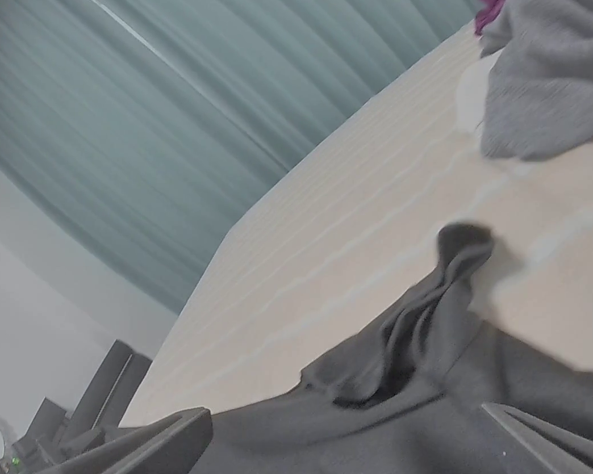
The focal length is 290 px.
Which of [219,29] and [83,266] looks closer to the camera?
[219,29]

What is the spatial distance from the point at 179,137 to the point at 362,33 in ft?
3.501

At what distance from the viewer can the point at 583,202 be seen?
0.122 meters

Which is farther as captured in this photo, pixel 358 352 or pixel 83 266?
pixel 83 266

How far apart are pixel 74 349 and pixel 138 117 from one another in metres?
1.646

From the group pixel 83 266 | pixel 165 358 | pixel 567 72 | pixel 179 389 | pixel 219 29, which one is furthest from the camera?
pixel 83 266

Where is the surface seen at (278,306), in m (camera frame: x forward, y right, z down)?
(0.354, -0.023, 0.085)

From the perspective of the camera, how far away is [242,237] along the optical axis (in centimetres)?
99.2

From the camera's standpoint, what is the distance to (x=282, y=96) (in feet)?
4.464

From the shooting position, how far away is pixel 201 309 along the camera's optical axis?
2.440 feet

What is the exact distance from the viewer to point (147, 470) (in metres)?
0.057

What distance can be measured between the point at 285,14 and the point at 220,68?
0.394m

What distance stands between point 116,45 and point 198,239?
1.247m

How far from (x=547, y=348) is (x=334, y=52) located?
4.663 ft

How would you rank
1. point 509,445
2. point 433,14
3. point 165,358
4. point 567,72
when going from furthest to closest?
point 433,14
point 165,358
point 567,72
point 509,445

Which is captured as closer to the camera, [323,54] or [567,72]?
[567,72]

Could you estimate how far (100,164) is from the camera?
1.739 m

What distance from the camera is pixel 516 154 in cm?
18.5

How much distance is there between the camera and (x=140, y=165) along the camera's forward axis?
1.707 m

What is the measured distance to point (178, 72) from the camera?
136.1 centimetres

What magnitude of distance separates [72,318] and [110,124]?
1.395m

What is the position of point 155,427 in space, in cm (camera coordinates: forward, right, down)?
(7.3, -4.3, 5.5)

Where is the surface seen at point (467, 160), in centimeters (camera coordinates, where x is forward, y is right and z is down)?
(24.8, 15.9, -7.6)
